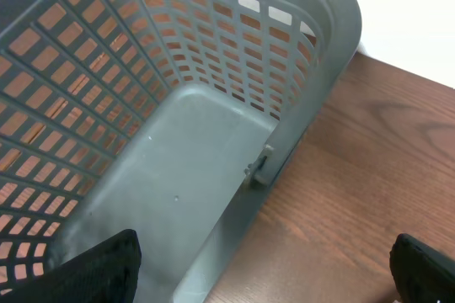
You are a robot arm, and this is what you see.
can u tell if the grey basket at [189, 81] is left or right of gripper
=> left
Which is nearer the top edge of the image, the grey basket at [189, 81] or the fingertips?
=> the grey basket at [189, 81]
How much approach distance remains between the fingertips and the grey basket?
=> 39.3 centimetres
